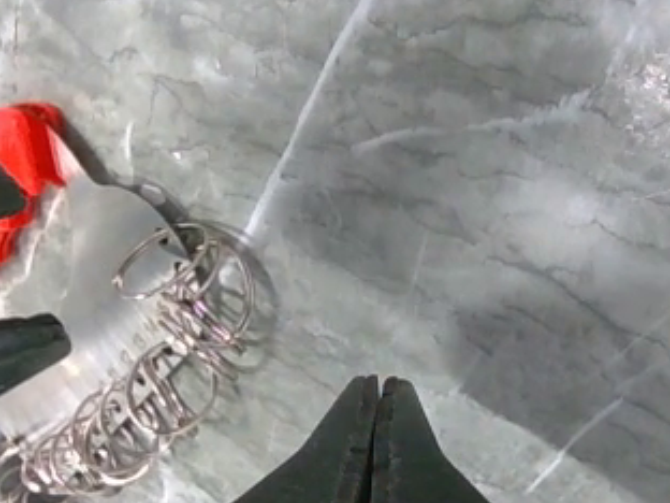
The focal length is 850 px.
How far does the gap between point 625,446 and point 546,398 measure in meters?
0.02

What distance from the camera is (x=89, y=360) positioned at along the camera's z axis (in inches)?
9.66

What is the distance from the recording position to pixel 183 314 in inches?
8.14

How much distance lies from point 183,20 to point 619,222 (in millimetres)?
95

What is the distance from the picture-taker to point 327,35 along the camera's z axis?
0.488 ft

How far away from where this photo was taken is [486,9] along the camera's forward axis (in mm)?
127

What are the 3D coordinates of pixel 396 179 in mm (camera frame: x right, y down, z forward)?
(11, -13, 150)

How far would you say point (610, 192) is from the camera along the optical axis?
0.406 ft

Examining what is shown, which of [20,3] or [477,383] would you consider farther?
[20,3]

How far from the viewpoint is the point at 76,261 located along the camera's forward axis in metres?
0.23

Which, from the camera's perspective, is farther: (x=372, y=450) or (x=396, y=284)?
(x=396, y=284)

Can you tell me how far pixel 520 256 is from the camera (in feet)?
0.45

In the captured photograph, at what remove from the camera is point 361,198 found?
157 mm

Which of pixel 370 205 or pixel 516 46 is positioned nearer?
pixel 516 46

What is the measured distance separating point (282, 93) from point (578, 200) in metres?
0.06

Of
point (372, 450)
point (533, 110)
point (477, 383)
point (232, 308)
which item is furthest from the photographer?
point (232, 308)

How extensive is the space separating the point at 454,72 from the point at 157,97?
0.245 feet

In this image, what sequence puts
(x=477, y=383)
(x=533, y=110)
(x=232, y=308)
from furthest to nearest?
(x=232, y=308) > (x=477, y=383) > (x=533, y=110)

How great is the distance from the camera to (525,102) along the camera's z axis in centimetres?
12.8

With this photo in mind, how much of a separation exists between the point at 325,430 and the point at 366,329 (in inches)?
2.14

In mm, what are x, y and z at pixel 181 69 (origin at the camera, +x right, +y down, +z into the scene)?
(-31, -37, 176)

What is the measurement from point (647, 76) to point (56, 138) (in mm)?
145

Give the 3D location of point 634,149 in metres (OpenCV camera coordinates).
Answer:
(0.043, -0.015, 0.119)
